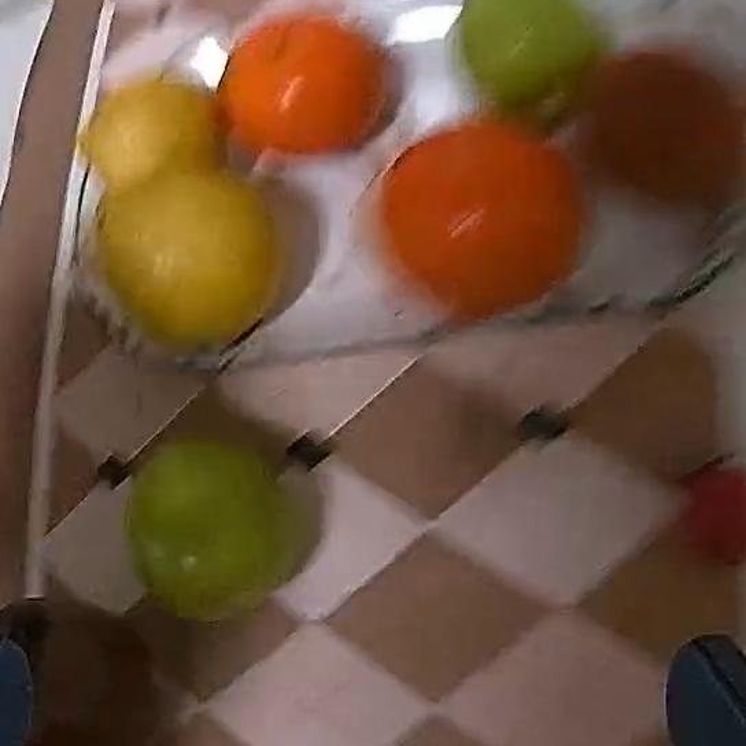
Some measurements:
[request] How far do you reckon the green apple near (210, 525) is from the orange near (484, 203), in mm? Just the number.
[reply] 126
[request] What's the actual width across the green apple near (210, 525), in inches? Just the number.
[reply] 2.2
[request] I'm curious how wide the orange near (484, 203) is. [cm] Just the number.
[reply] 6.2
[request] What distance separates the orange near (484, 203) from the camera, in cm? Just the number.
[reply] 24.3
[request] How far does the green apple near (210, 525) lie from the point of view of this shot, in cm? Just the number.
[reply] 25.2
